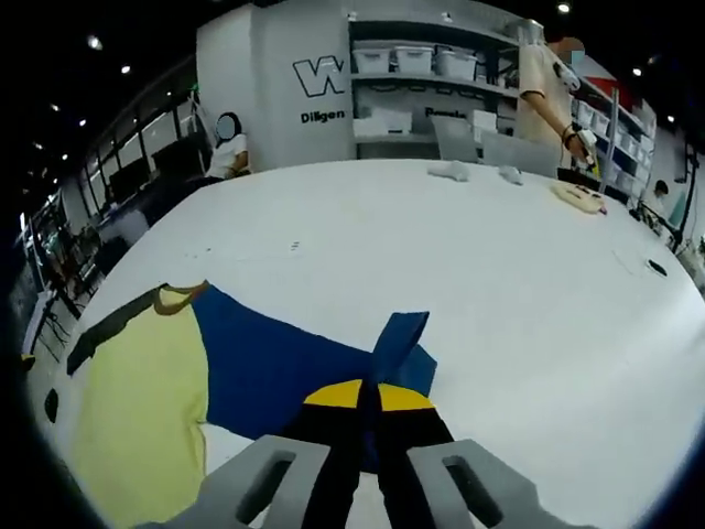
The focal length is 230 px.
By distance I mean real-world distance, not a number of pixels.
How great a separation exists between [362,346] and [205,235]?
0.468 m

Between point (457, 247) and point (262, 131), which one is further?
point (262, 131)

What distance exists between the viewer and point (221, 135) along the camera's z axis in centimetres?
155.3

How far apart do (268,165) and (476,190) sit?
8.032 feet

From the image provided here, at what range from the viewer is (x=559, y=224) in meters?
0.415

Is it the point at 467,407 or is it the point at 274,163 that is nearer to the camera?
the point at 467,407

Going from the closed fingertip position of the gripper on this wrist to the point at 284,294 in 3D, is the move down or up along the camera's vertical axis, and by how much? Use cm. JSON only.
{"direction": "up", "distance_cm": 3.1}

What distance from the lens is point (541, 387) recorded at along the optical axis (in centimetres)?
16.6

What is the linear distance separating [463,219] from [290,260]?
329mm

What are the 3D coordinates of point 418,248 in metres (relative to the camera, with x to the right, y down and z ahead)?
(0.081, -0.043, 0.351)

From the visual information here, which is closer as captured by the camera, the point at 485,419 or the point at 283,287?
the point at 485,419

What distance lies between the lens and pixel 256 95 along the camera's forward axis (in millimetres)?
1563

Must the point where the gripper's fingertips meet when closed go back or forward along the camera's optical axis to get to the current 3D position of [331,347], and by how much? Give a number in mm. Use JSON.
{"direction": "forward", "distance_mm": 100}

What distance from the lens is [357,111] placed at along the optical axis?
5.580 feet

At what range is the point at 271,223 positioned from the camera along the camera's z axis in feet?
1.491

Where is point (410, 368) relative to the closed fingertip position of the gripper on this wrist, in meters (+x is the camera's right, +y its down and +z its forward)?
(0.017, 0.003, 0.010)

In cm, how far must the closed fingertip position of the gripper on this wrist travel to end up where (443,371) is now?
10.3

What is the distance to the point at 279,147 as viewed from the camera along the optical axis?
215.1cm

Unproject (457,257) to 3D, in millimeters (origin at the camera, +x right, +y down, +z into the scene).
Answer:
(139, -29, 331)

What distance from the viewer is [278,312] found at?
0.269m

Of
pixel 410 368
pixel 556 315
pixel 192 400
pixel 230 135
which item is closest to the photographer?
pixel 410 368

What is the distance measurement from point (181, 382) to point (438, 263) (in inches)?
14.60

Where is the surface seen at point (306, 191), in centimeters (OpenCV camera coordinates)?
(-15.7, -22.9, 58.3)

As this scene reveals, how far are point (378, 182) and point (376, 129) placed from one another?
1.378 m

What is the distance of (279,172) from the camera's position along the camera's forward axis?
31.27 inches

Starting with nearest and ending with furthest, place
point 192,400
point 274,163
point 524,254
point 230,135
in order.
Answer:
1. point 192,400
2. point 524,254
3. point 230,135
4. point 274,163

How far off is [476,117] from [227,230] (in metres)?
2.088
